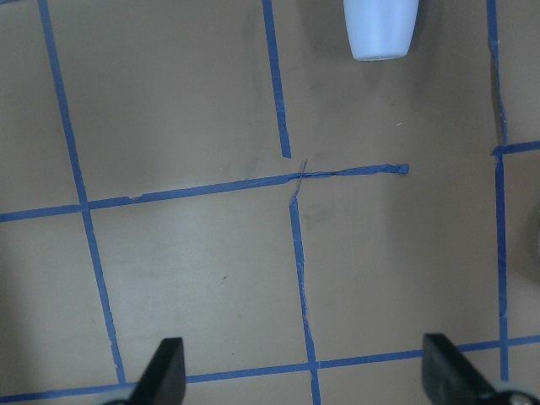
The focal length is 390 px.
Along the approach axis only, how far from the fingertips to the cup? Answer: 22.1 cm
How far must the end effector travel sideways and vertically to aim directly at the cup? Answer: 8.7 cm to the right and 19.9 cm up
